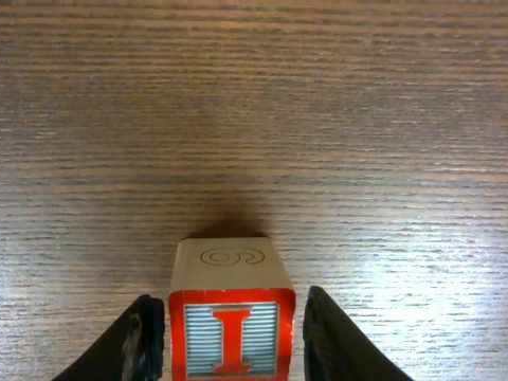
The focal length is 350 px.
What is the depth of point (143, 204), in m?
0.106
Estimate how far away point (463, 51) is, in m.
0.096
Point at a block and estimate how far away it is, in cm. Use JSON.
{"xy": [232, 290], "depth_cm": 8.2}
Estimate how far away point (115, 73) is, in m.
0.095
